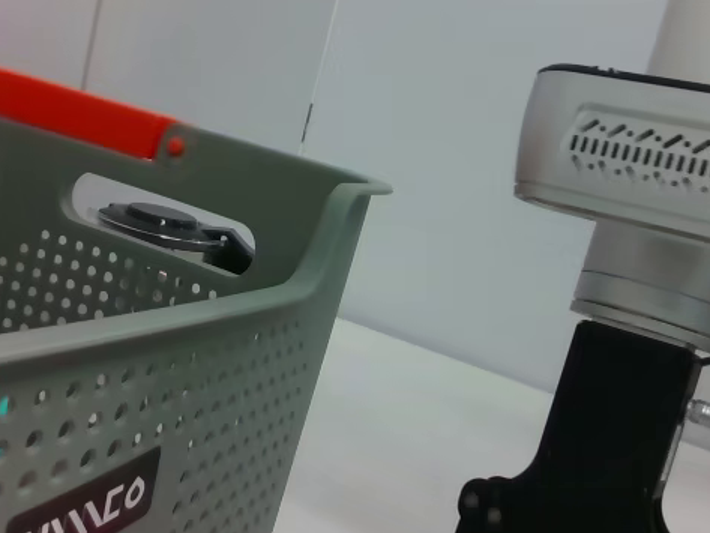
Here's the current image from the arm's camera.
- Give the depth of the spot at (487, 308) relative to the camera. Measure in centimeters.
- ~91.5 cm
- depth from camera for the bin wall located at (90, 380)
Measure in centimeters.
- ~22.3 cm
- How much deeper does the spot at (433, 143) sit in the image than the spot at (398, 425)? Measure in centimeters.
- ~24.2 cm
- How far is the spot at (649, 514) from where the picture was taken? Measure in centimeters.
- ~29.9 cm
